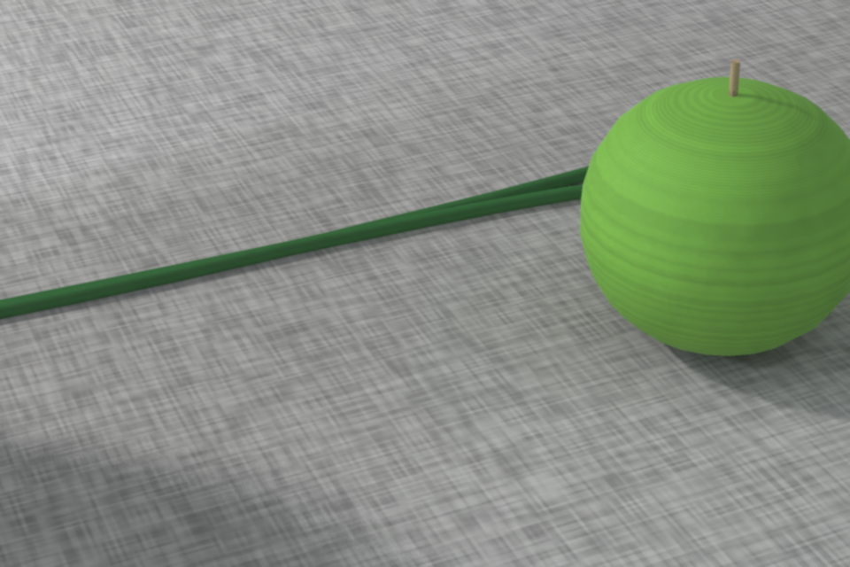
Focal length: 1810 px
camera-nearest of the surface at x=516, y=203 and the surface at x=681, y=327: the surface at x=681, y=327
the surface at x=221, y=315 camera distance: 55 centimeters
distance from the surface at x=681, y=327 to the surface at x=608, y=138: 6 centimeters
